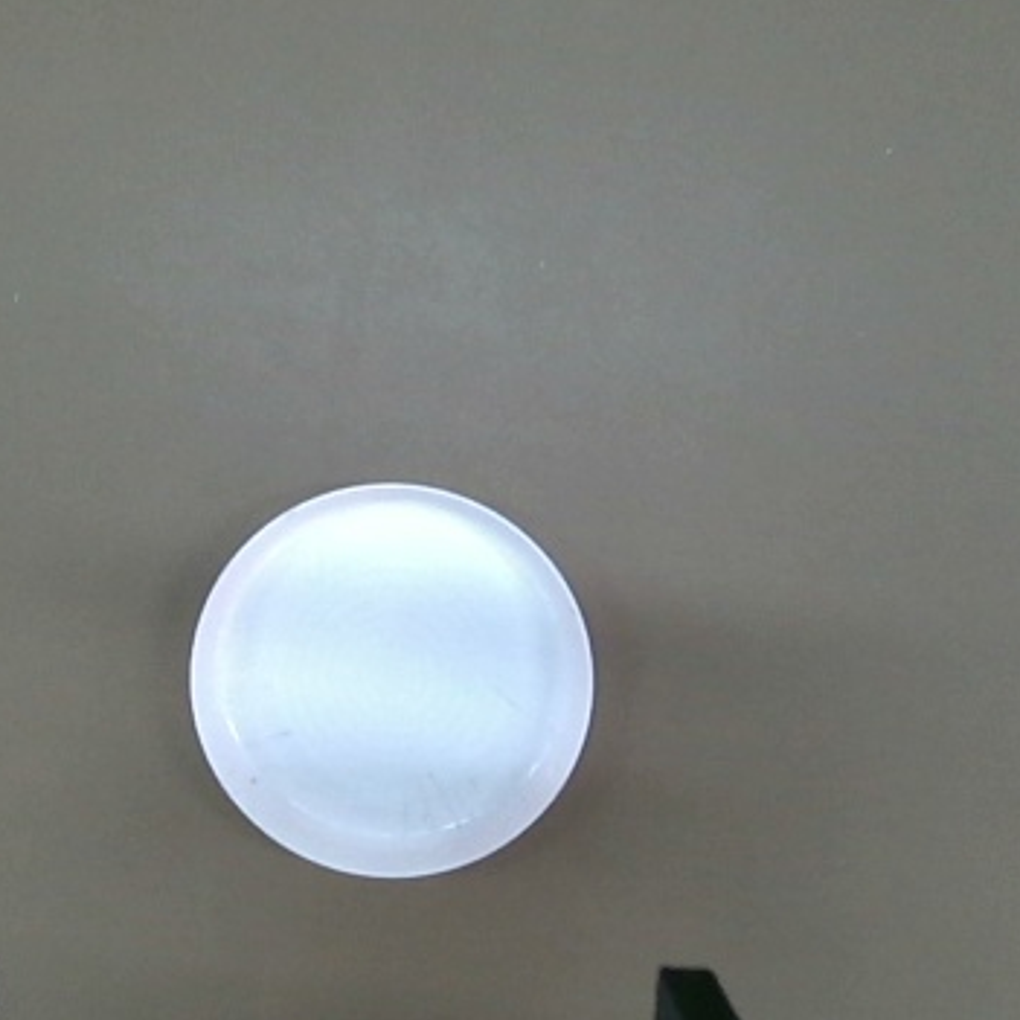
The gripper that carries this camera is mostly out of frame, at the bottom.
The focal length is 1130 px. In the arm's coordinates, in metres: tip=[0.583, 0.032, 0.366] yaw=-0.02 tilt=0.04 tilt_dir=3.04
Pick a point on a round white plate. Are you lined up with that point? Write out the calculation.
Round white plate: at (393, 646)
Where the gripper would land: (414, 626)
Error right in the image: about -0.010 m
Error up in the image: about -0.010 m
Image right, in the arm's axes = (cos(yaw), sin(yaw)) = (cos(-0.02), sin(-0.02)) = (1.000, -0.020)
Image up, in the arm's axes = (-sin(yaw), cos(yaw)) = (0.020, 1.000)
Move = error right * image right + error up * image up = -0.010 * (1.000, -0.020) + (-0.010) * (0.020, 1.000) = (-0.010, -0.010) m
Target = tip + move = (0.583, 0.032) + (-0.010, -0.010) = (0.573, 0.022) m
Length of the move = sqrt((-0.010)^2 + (-0.010)^2) = 0.014 m
Lined up (within 0.02 m)? 0.014 < 0.02, so yes
